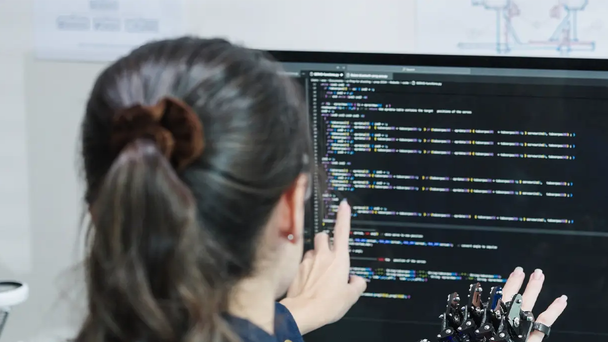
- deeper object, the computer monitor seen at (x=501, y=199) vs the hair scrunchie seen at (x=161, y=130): the computer monitor
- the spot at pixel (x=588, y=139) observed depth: 200cm
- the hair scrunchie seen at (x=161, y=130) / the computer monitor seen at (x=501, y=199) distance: 79cm
